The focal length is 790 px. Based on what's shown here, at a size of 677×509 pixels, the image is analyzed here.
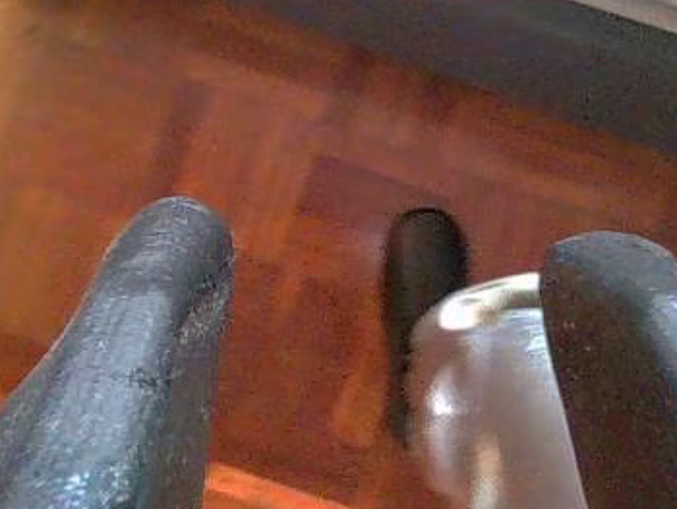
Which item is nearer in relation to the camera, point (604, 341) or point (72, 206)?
point (604, 341)

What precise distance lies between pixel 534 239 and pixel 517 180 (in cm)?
5.3

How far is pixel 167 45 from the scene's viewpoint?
658 mm

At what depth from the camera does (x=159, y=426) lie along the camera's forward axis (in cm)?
6.3

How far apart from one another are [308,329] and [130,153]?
0.218 metres

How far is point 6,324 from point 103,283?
2.186 feet

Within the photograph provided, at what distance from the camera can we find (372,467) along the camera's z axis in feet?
2.300

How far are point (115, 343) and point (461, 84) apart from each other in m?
0.629

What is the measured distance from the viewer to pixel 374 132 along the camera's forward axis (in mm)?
669

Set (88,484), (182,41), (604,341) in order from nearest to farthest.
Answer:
1. (88,484)
2. (604,341)
3. (182,41)

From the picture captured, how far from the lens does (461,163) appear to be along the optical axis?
0.673 meters

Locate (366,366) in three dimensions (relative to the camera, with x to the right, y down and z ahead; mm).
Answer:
(24, 98, 692)

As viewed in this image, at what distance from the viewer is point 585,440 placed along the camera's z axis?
0.096 metres

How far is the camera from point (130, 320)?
0.070 meters

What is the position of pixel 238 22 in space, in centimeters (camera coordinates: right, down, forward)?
(-8.5, -19.9, 65.6)

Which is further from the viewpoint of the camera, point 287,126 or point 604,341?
point 287,126

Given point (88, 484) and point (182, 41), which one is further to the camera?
point (182, 41)

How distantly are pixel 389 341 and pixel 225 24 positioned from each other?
306 mm

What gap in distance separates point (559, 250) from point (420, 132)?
0.580 m

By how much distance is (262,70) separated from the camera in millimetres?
662

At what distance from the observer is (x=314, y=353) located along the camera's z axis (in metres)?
0.690

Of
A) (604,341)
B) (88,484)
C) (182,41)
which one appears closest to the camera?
(88,484)

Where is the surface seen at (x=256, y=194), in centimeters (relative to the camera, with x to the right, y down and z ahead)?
(-7.2, -5.2, 67.6)
